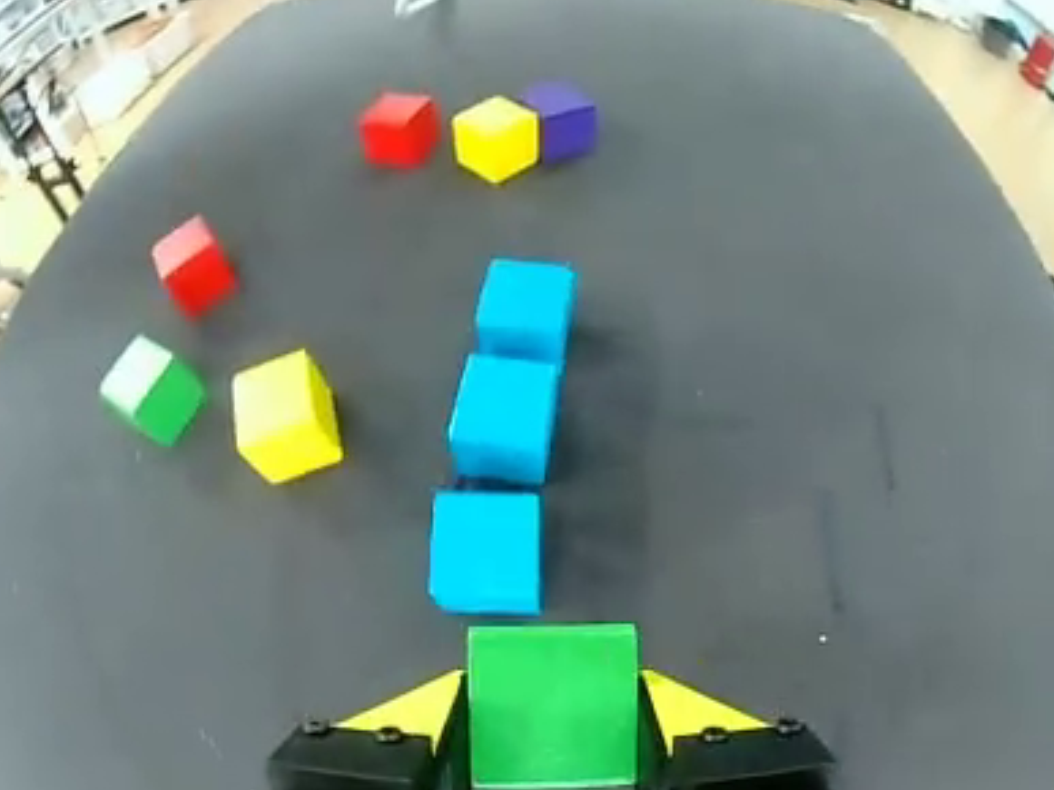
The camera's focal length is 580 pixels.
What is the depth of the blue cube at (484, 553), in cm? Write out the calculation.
Real span: about 2.9 cm
Endpoints: (431, 553), (537, 553)
Span in the image = 537 - 431 = 106 px
Depth = focal length * real span / span in the image = 580 * 2.9 / 106 = 15.9 cm
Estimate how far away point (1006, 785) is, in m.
0.151
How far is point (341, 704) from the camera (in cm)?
16.3
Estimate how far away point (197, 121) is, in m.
0.303
